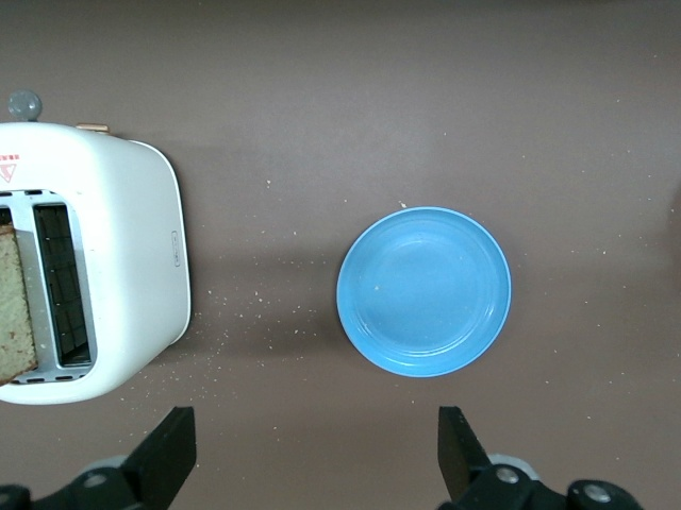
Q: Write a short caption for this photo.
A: A slice of bread sits in a toaster beside an empty plate on a crumb-covered surface.
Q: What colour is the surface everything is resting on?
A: The surface is greyish brown.
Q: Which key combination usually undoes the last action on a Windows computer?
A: Ctrl+Z
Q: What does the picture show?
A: It shows a white toaster holding bread, an empty blue plate and scattered crumbs on a flat surface, with two black gripper fingers at the bottom edge.
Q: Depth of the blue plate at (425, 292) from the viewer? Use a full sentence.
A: Measured from the camera, the blue plate at (425, 292) is 484 mm away.
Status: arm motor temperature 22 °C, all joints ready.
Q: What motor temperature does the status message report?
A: The motor temperature is reported as 22 °C.
